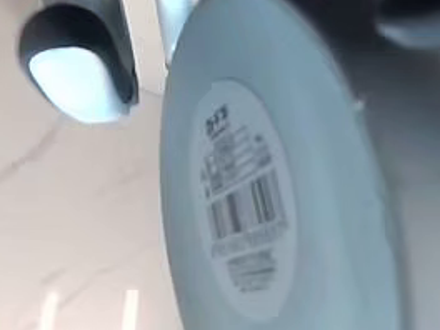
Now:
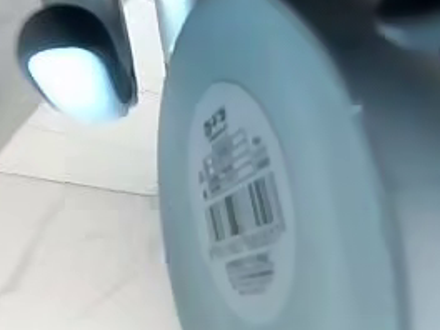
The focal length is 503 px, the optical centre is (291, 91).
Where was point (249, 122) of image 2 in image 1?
moved
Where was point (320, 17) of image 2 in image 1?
on the gripper
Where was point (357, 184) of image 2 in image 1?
moved
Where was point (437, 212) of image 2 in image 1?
moved
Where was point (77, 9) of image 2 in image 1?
on the gripper
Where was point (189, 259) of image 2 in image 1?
on the gripper
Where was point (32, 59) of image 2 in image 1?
on the gripper
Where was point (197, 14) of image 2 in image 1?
on the gripper
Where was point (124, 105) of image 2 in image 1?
on the gripper
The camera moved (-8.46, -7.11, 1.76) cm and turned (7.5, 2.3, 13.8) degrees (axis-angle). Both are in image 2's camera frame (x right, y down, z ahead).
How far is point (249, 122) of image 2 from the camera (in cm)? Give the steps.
In image 1: it moved, so can't triangulate
Depth by eye ≈ 8.6 cm
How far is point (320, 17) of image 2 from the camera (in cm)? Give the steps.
In image 1: it moves with the camera, so can't triangulate
Depth by eye ≈ 7.3 cm
